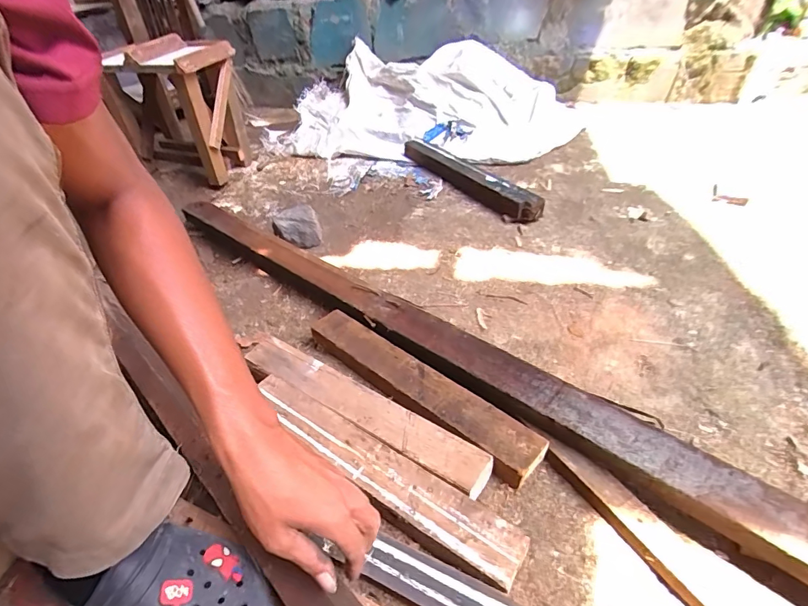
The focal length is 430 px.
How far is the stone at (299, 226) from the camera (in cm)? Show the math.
Edge pixels: (271, 226), (320, 226)
Real size ≈ 10.9 cm
Size in the image = 320 − 271 = 49 px
Depth = focal length × real size / size in the image = 430 × 10.9 / 49 = 95.7 cm
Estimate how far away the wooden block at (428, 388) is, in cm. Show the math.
Edge pixels: (323, 316), (534, 470)
Real size ≈ 37.7 cm
Size in the image = √((534 − 323)² + (470 − 316)²) = 261 px
Depth = focal length × real size / size in the image = 430 × 37.7 / 261 = 62.1 cm
